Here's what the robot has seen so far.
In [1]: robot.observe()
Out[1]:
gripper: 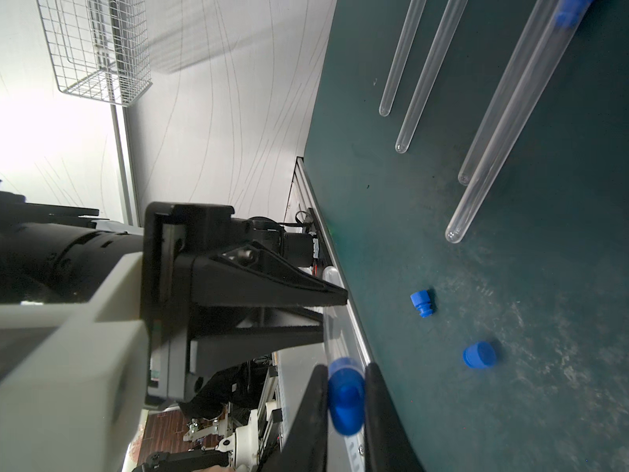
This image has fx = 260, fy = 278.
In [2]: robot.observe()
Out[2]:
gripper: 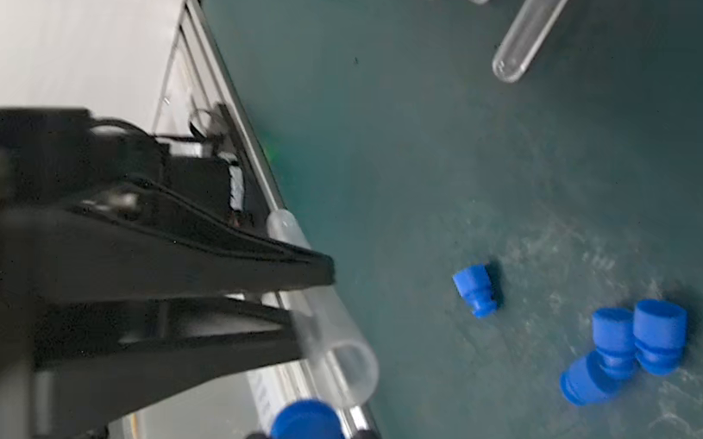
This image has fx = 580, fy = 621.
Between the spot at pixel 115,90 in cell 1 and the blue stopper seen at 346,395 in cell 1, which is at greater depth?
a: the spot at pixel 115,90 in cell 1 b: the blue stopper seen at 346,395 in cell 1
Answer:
a
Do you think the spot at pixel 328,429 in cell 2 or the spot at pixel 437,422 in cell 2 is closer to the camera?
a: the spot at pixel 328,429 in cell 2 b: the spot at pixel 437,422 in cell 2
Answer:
a
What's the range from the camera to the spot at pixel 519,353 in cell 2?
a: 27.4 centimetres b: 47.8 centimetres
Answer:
a
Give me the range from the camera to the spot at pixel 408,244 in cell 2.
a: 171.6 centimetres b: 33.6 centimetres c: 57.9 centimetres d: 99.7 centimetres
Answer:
b
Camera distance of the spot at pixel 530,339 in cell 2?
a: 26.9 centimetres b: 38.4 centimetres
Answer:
a
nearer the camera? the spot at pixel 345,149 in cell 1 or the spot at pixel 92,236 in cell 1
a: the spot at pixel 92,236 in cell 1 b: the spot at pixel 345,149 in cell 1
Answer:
a
